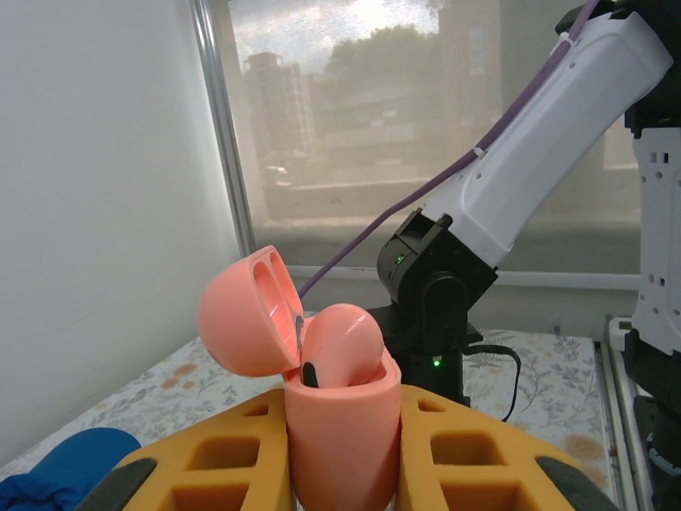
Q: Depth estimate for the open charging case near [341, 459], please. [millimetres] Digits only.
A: 66
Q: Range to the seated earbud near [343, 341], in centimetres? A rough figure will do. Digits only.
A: 7
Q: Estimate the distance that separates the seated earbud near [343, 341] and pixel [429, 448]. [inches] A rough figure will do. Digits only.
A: 1
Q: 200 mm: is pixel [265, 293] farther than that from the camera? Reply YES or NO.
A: NO
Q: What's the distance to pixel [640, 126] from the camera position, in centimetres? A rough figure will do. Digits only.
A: 33
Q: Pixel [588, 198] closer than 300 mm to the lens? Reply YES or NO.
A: NO
